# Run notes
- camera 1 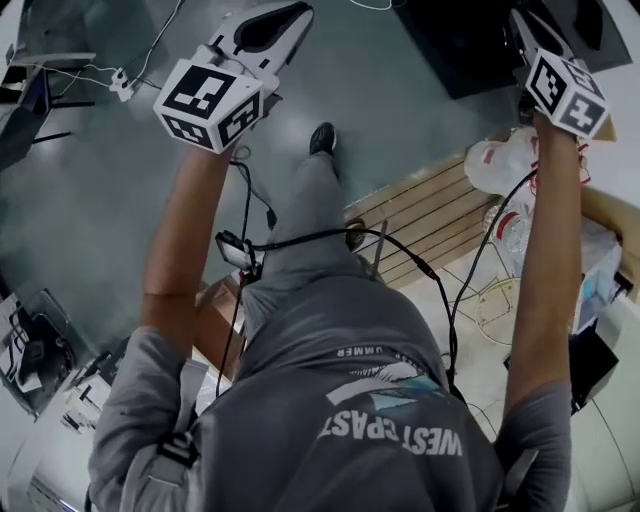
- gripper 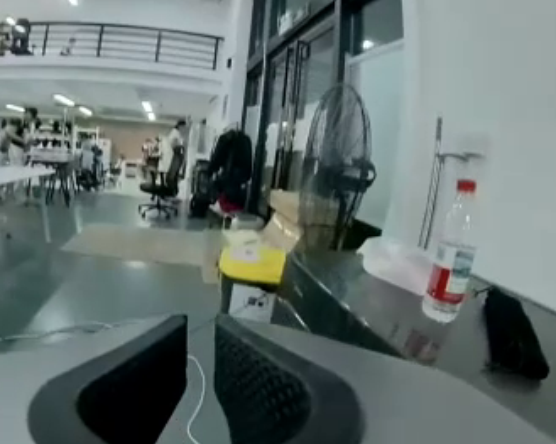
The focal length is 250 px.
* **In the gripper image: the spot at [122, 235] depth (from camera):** 261cm.
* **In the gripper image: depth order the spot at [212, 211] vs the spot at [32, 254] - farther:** The spot at [212, 211].
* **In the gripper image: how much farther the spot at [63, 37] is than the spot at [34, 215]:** 86cm.
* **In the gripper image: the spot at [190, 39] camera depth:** 429cm.
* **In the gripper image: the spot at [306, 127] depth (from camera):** 253cm.
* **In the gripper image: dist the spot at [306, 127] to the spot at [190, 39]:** 386cm.
